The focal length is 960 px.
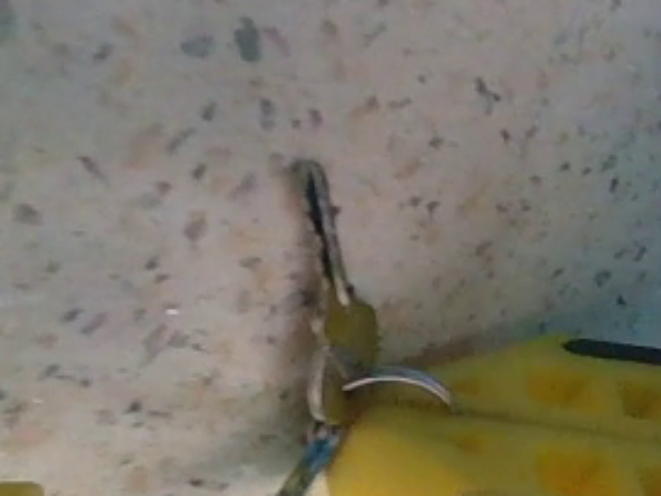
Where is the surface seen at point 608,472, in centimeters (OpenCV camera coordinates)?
(3.5, 2.9, 12.9)

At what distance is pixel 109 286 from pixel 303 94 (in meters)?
0.029

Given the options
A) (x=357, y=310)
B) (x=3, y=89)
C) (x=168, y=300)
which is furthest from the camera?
(x=357, y=310)

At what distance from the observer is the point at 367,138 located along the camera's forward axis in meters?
0.114

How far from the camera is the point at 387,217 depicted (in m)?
0.125

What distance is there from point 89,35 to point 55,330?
3.3 cm

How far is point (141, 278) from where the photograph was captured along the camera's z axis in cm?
10.3

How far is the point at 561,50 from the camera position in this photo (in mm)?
130

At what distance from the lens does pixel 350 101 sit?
4.31 inches

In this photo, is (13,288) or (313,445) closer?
(13,288)

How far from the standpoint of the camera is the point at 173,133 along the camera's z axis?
0.095 metres

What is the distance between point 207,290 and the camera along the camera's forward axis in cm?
11.1

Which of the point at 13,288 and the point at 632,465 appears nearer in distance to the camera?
the point at 13,288

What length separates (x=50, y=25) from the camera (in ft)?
0.264

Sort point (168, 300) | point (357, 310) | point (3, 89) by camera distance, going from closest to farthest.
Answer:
point (3, 89) → point (168, 300) → point (357, 310)

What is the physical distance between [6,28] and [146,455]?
6.1cm

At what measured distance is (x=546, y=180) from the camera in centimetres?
14.4

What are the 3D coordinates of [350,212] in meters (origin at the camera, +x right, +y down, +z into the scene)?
(0.002, -0.005, 0.120)

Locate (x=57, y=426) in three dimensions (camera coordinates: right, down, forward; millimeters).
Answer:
(-31, 20, 107)

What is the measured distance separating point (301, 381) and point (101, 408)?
0.102ft

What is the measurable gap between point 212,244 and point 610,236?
84mm

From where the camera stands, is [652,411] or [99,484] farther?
[652,411]

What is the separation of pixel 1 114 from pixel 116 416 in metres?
0.043
